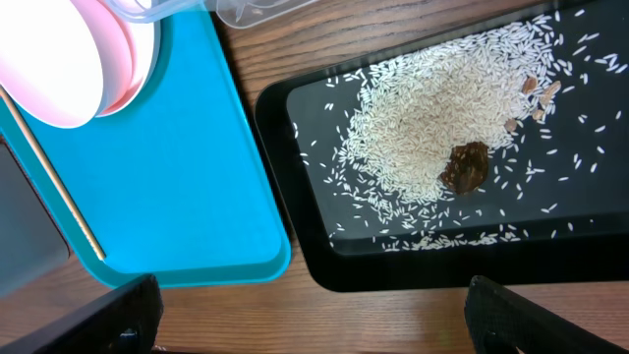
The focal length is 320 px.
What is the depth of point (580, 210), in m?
0.238
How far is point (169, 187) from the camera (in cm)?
33.9
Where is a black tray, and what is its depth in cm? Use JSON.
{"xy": [582, 257], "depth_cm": 23.8}
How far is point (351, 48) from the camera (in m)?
0.239
